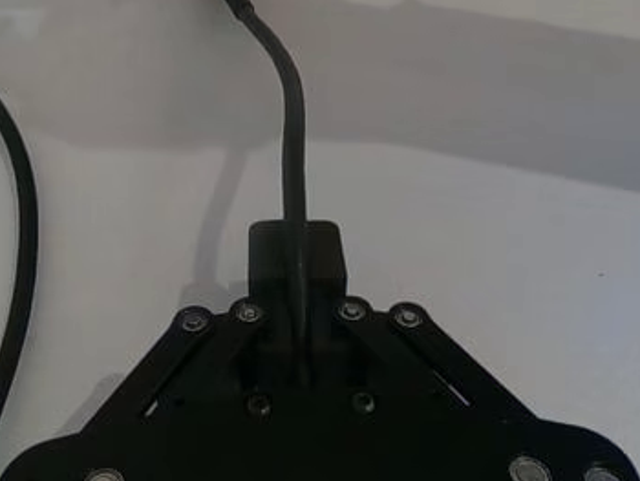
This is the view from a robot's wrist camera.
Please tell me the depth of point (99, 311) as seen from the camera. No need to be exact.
20 centimetres
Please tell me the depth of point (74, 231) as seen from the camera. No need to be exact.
21 centimetres
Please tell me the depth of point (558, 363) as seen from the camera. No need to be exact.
20 centimetres
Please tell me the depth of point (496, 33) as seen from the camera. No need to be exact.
27 centimetres
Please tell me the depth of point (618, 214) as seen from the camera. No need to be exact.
23 centimetres
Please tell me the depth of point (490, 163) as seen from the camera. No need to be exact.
24 centimetres
